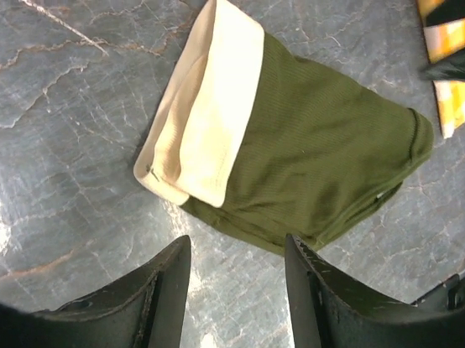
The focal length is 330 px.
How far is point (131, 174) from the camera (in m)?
0.201
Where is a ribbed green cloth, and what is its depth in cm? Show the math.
Pixel: (330, 148)
Edge pixels: (266, 248), (354, 81)
Apparent size = √((354 − 266)² + (248 − 81)²) = 189 px
Real size ≈ 15.1 cm
Distance = focal length × real size / apparent size = 330 × 15.1 / 189 = 26.4 cm
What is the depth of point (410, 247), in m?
0.366
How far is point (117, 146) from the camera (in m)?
0.194
